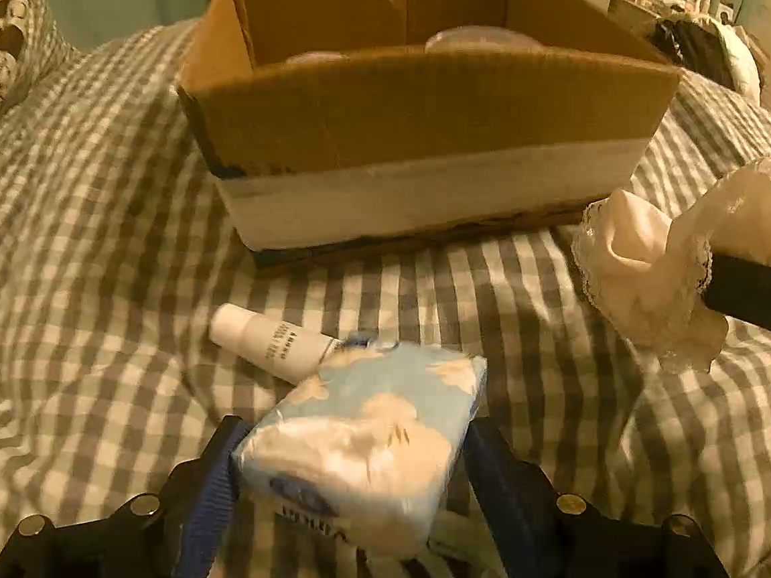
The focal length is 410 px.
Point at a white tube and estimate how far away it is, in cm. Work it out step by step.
Position in the image: (272, 343)
Edge pixels: (263, 369), (279, 320)
Size in the image = sqrt((279 - 263)^2 + (369 - 320)^2) = 52 px
Actual size: about 2.2 cm
Depth = focal length * actual size / size in the image = 410 * 2.2 / 52 = 17.3 cm
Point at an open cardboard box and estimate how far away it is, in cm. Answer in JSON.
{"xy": [426, 128], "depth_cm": 13.6}
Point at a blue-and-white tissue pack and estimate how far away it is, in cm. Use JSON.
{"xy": [372, 437], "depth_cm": 9.6}
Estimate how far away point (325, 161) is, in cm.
14.2
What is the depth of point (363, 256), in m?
0.204
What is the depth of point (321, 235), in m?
0.177
